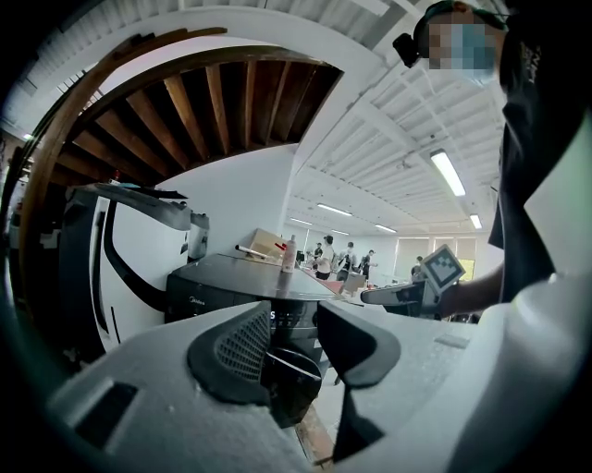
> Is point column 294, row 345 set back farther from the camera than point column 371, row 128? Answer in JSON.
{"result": false}
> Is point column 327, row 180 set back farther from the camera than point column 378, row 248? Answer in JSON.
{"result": false}
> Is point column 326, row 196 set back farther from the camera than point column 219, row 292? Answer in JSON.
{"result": true}
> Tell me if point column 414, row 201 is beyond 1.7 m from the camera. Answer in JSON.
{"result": true}
